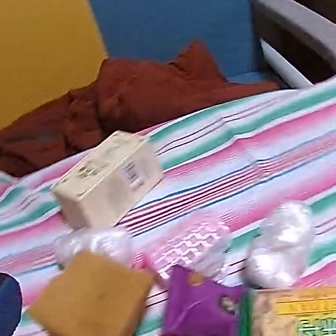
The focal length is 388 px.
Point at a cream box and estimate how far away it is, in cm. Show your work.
Location: (108, 181)
Edges: (65, 222), (150, 143)
Apparent size = √((150 − 65)² + (222 − 143)²) = 116 px
Real size ≈ 11.6 cm
Depth = focal length × real size / apparent size = 388 × 11.6 / 116 = 38.8 cm
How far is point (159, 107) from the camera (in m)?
0.487
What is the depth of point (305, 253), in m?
0.270
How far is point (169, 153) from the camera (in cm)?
43.6
